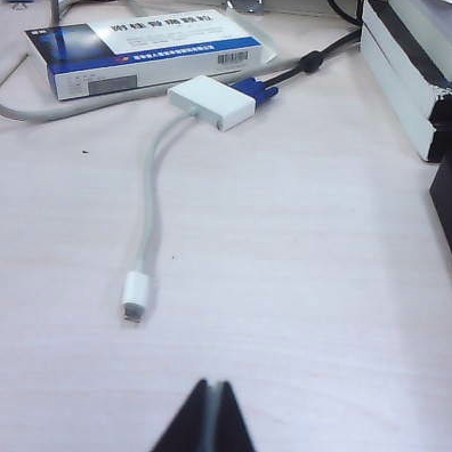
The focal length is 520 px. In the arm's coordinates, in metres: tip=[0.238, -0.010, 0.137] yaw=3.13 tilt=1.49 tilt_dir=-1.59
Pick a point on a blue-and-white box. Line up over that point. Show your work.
Blue-and-white box: pixel (145, 50)
Going straight down, the gripper lands: below the image
Error right in the image ~ -0.091 m
Error up in the image ~ 0.372 m
Image right, in the arm's axes = (cos(yaw), sin(yaw)) = (cos(3.13), sin(3.13)) = (-1.000, 0.012)
Image up, in the arm's axes = (-sin(yaw), cos(yaw)) = (-0.012, -1.000)
Move = error right * image right + error up * image up = -0.091 * (-1.000, 0.012) + 0.372 * (-0.012, -1.000) = (0.087, -0.373) m
Target = tip + move = (0.238, -0.010) + (0.087, -0.373) = (0.325, -0.383) m
Distance to move = sqrt(0.087**2 + (-0.373)**2) = 0.383 m
Lined up already (within 0.02 m)? 0.383 >= 0.02, so no
